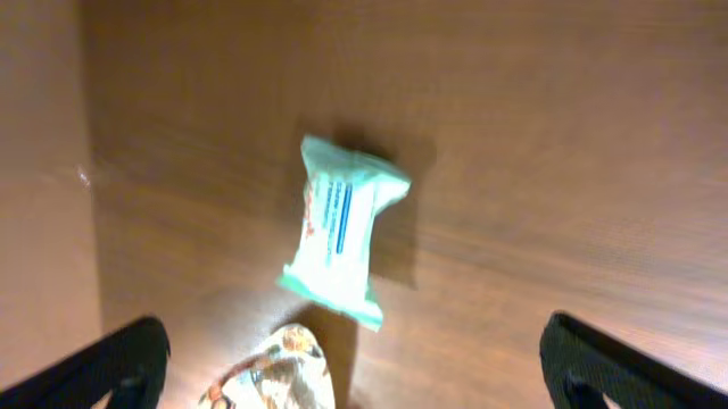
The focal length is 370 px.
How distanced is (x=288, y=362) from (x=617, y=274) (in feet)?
0.844

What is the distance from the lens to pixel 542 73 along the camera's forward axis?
221 millimetres

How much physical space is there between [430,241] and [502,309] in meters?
0.069

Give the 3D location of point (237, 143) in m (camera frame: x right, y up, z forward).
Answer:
(-0.111, 0.053, 0.320)

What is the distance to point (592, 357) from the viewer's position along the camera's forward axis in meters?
0.075

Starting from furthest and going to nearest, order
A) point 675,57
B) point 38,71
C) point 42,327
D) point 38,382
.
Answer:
point 42,327, point 38,71, point 675,57, point 38,382

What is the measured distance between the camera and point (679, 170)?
0.204 meters

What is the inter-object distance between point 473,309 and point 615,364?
0.207 metres

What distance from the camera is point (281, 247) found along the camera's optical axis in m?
0.323

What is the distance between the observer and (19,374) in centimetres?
38.4

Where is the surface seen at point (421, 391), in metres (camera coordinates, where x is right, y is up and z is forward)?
(0.045, -0.151, 0.298)

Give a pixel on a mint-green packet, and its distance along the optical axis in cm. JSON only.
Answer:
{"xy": [340, 232], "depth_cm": 24.9}

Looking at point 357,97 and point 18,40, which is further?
point 18,40

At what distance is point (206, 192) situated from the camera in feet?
1.132

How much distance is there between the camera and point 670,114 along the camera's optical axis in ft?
0.660

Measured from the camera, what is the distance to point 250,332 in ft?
1.178

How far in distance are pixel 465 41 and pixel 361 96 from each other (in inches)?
3.12

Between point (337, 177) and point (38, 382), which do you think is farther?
point (337, 177)
